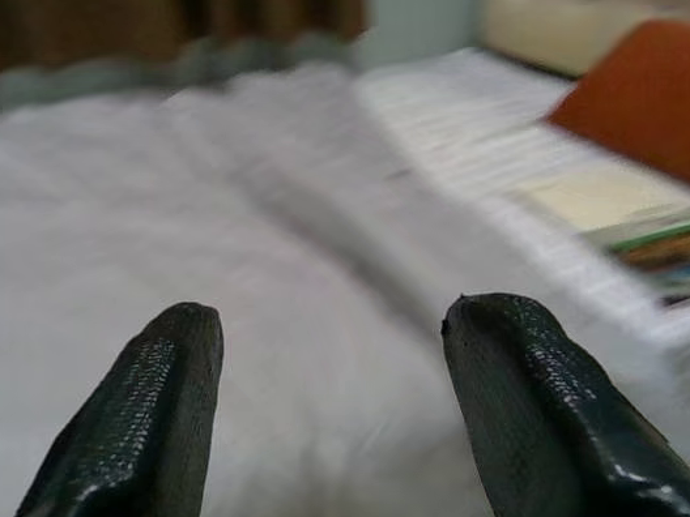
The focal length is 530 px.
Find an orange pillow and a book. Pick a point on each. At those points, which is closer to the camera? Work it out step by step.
Orange pillow: at (627, 86), depth ≈ 85.2 cm
Book: at (648, 221), depth ≈ 70.1 cm
Comparison: 70.1 < 85.2
Closer to the camera: book
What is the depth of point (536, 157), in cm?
87.3
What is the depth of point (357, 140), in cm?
90.3
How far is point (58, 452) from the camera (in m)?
0.062
